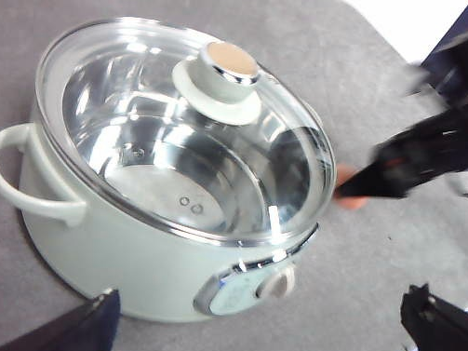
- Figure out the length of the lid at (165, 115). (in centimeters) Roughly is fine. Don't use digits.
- Twenty-four centimetres.
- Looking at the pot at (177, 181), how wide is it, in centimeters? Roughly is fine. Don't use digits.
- Twenty-one centimetres.
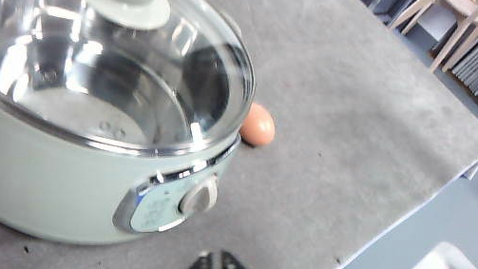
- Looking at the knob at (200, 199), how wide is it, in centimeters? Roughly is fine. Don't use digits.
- Three centimetres.
